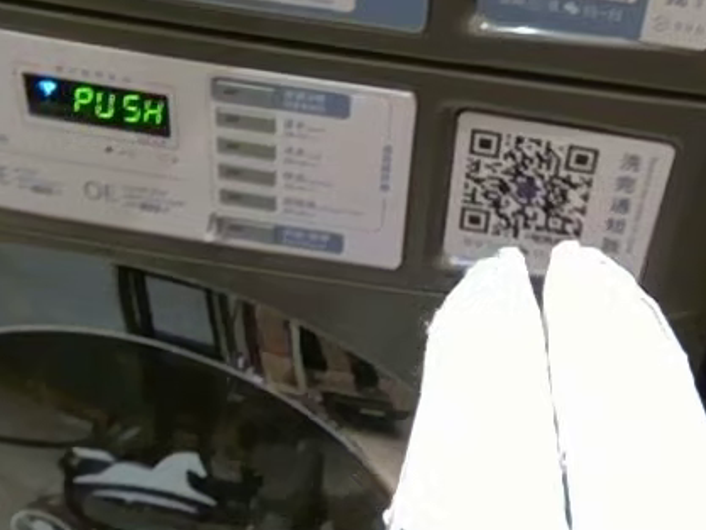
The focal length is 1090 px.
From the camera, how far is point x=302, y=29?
48 centimetres
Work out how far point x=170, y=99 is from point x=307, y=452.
27 centimetres
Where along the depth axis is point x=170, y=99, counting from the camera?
52 centimetres
